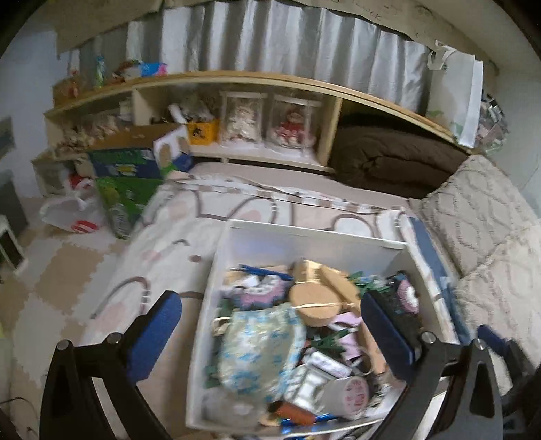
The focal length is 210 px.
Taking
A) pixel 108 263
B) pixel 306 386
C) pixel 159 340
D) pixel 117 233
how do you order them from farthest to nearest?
pixel 117 233 → pixel 108 263 → pixel 306 386 → pixel 159 340

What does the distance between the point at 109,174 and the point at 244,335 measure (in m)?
0.61

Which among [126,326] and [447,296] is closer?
[126,326]

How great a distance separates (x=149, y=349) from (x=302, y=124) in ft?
2.51

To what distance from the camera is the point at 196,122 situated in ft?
2.32

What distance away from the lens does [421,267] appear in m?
0.40

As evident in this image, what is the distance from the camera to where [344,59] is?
69.4 cm

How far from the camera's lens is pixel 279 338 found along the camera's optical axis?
20.0 centimetres

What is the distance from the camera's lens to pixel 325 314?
0.23 metres

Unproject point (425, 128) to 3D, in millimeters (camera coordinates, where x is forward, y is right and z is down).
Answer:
(557, 543, -331)

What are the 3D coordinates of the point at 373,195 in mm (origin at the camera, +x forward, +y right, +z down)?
(653, 344, -84)

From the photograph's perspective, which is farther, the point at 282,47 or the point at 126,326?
the point at 282,47

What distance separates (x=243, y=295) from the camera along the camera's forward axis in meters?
0.25

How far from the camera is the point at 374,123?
0.71m

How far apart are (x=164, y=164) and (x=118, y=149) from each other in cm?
14.4

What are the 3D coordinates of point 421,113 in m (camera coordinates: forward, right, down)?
(0.746, 0.721, -0.524)

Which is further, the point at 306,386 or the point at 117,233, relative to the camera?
the point at 117,233

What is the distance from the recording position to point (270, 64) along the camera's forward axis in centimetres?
73.7

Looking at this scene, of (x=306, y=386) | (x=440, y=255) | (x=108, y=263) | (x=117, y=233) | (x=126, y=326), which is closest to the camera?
(x=306, y=386)

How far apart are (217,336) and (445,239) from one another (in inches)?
26.52

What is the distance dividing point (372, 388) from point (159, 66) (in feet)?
3.31

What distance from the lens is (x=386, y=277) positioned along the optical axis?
1.150 feet

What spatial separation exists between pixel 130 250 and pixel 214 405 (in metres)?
0.33
